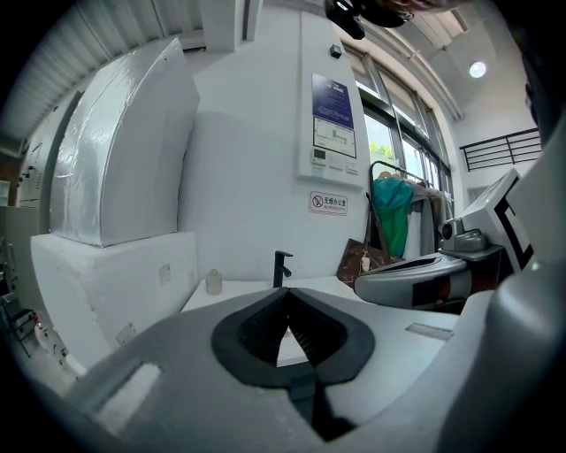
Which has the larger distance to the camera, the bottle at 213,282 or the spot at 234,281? the spot at 234,281
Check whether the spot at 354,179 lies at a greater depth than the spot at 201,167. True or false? true
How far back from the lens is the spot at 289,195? 65.9 centimetres
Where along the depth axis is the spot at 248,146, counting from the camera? 59.9 centimetres
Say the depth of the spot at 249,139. 59.9 centimetres
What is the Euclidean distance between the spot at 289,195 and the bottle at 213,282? 52.0 centimetres
